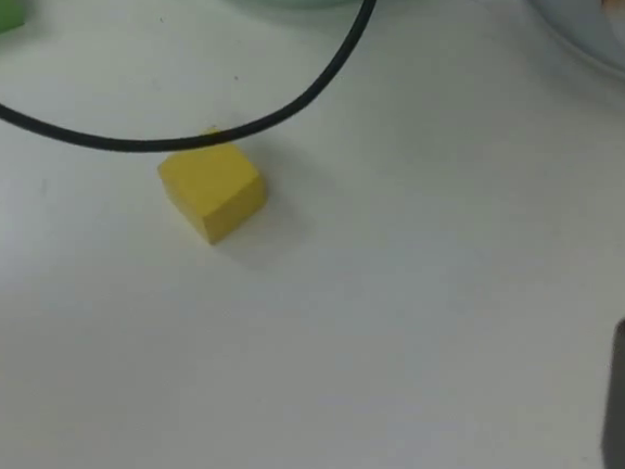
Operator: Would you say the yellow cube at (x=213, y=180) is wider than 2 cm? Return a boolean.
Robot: true
